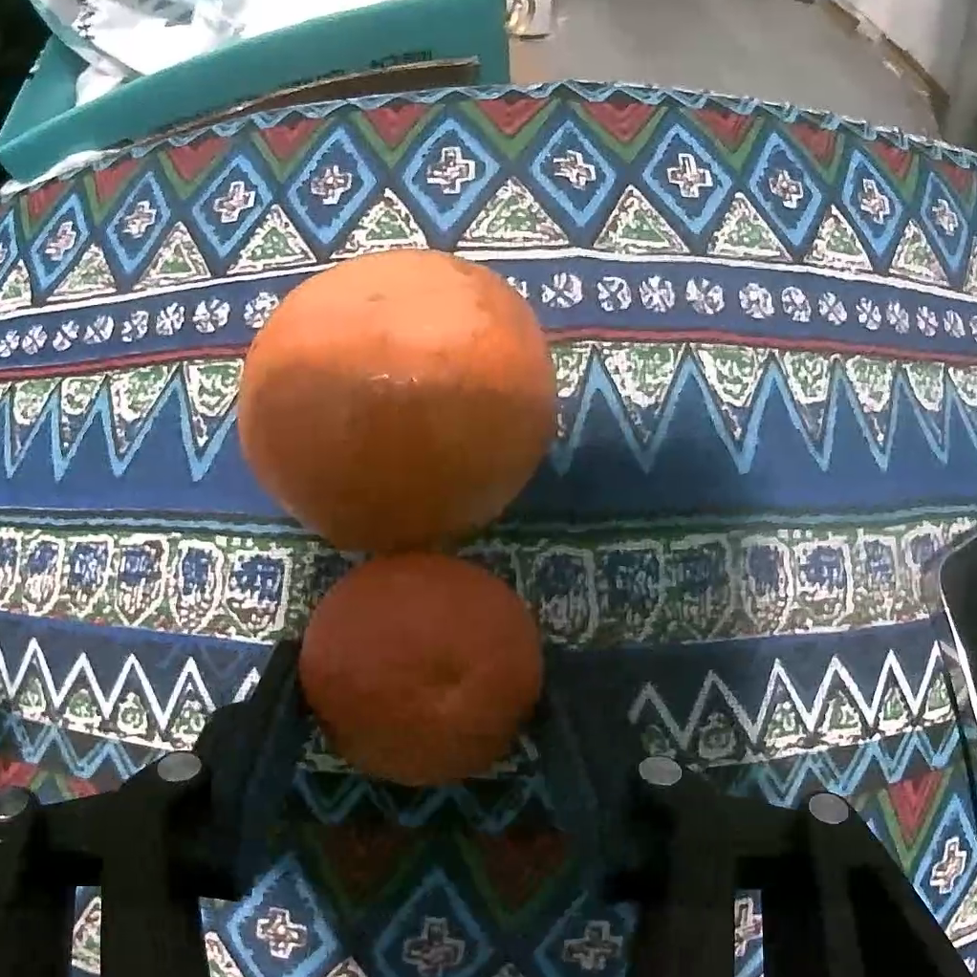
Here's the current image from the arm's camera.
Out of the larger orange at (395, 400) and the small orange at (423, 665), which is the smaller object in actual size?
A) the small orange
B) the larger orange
A
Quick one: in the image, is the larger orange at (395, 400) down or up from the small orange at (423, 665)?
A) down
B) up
B
